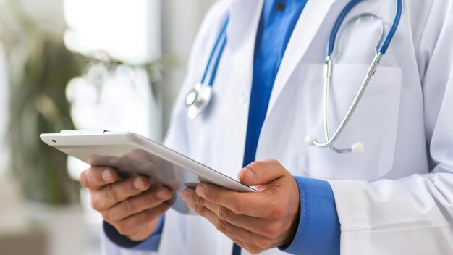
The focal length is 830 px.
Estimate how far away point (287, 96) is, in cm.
95.7
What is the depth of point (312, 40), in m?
0.949
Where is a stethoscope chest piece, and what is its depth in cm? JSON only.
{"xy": [198, 99], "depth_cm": 107.1}
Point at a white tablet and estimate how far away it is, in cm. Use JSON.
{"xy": [140, 161], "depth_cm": 81.9}
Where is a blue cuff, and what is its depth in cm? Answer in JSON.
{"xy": [134, 244], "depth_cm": 107.1}
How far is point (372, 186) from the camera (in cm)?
86.9
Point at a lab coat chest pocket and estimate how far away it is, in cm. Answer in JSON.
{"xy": [360, 124], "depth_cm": 91.0}
